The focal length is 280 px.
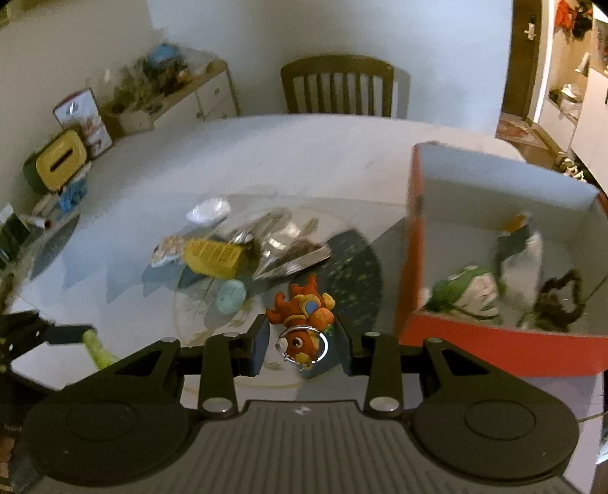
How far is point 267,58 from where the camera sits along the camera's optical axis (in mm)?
1044

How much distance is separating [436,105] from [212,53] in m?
1.060

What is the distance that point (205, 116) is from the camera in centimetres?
102.0

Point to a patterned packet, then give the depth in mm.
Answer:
[167,250], 334 mm

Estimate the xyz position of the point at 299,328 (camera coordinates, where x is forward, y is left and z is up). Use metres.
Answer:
(0.134, 0.001, -0.036)

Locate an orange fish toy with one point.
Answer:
(301, 322)

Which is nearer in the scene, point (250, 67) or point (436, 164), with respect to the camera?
point (436, 164)

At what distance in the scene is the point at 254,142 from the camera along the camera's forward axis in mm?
541

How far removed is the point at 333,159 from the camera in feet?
1.526

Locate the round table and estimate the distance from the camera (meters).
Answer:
[304,152], 0.491 meters

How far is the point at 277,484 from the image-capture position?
35mm

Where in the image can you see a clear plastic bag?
(209, 209)

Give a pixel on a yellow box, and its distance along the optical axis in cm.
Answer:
[214,255], 31.6 cm

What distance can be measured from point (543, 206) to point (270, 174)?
0.417 m

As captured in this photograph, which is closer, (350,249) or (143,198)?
(350,249)

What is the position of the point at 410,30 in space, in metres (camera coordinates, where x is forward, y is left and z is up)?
(0.821, -0.440, 0.900)

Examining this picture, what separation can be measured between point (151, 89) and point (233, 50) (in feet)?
1.347

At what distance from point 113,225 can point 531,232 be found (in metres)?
0.633

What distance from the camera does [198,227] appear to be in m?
0.398

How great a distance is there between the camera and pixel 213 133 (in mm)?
606

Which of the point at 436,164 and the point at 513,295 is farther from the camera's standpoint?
the point at 436,164

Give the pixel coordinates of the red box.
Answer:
(414, 266)

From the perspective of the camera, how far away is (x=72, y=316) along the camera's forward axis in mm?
319
